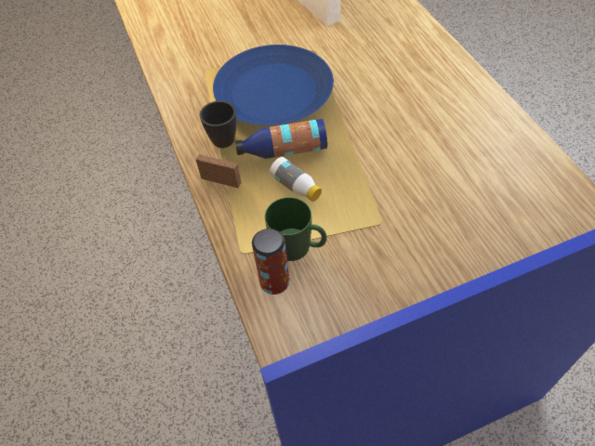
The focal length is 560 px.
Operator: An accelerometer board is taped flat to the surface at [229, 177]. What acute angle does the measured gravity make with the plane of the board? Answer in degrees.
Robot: 0°.
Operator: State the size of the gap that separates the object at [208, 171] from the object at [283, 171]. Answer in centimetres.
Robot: 5.9 cm.
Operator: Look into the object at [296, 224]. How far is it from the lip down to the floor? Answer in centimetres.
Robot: 8.7 cm.
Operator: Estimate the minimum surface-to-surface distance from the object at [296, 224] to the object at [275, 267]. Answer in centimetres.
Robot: 1.4 cm.
